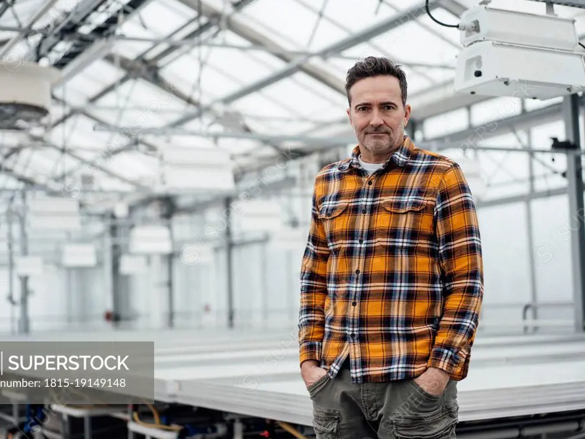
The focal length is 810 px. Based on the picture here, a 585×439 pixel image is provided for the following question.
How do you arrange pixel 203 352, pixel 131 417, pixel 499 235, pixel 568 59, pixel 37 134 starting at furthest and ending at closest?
pixel 37 134 > pixel 499 235 > pixel 203 352 > pixel 131 417 > pixel 568 59

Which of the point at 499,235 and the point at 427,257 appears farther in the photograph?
the point at 499,235

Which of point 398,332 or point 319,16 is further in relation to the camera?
point 319,16

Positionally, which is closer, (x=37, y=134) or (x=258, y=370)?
(x=258, y=370)

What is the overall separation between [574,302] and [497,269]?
2115 mm

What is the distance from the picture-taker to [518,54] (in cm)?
356

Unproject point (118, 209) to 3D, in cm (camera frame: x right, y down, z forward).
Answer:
(-345, -20, 1612)

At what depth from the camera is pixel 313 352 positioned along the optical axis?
75.9 inches

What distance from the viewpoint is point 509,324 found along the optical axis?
945 centimetres

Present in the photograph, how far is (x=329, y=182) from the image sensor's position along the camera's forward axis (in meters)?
2.02

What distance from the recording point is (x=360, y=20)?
974 cm

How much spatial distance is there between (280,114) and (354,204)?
1131cm

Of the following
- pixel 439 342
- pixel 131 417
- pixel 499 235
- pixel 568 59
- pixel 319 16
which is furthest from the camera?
pixel 499 235

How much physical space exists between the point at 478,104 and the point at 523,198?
4.67 ft

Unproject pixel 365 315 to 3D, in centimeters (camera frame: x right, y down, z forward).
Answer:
(17, 22, 183)

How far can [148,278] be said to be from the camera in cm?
2212

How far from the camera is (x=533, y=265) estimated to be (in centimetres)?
1054

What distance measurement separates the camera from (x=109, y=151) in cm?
1274

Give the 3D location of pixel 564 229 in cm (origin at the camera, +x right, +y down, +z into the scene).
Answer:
(339, 13, 1011)

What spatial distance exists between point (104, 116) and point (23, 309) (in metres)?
3.86

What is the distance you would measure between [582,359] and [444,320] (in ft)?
11.0

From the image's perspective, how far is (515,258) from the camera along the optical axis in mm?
10860

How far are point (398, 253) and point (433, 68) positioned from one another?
9.35 metres
